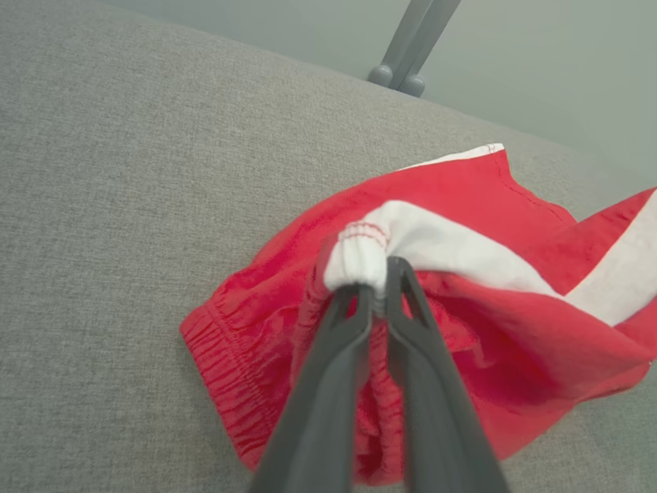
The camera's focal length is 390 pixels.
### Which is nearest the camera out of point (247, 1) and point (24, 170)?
Point (24, 170)

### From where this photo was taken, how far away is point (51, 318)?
17.7 centimeters

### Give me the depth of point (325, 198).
26.6 centimeters

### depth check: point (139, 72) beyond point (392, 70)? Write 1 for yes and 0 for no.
0

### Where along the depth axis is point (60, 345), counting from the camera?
17.3 centimeters

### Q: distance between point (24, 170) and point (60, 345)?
9.8 centimeters

